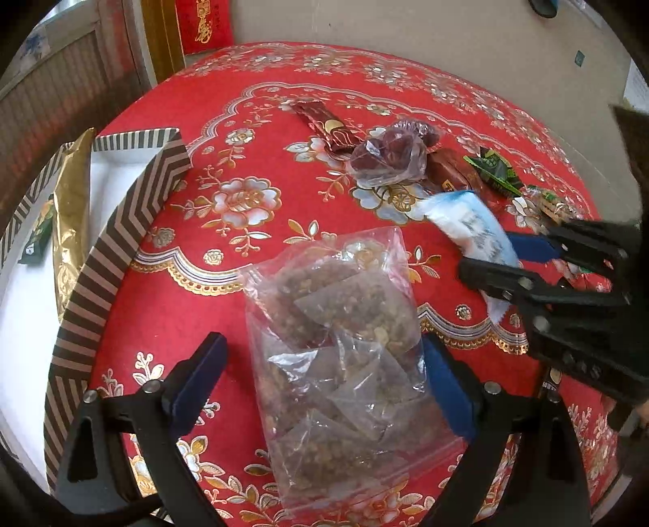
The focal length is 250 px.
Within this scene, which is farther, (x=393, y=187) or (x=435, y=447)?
(x=393, y=187)

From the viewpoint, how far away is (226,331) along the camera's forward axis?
11.8cm

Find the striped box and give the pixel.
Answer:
(118, 251)

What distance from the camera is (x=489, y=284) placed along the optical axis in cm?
11.1

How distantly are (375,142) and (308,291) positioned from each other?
0.335 ft

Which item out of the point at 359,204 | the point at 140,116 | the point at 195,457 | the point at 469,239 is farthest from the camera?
the point at 140,116

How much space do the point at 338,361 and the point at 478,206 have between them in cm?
12.1

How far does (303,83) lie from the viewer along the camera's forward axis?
25.6cm

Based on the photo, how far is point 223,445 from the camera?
0.091 meters

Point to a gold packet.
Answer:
[71, 227]

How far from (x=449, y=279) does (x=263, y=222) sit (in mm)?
122

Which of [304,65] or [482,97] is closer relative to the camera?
[304,65]

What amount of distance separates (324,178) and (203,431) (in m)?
0.175

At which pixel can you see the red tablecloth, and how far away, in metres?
(243, 161), 0.175 metres

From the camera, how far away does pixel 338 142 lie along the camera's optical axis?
18.1cm

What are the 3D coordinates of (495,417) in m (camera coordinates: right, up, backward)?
(0.051, -0.044, -0.050)

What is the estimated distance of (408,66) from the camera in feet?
1.166

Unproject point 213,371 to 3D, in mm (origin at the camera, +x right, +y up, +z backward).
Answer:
(-45, -44, -91)

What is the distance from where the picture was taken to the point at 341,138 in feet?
0.597

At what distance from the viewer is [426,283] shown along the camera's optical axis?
0.140 meters

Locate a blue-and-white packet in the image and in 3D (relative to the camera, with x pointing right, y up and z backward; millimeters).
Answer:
(471, 227), at (87, 23, -125)
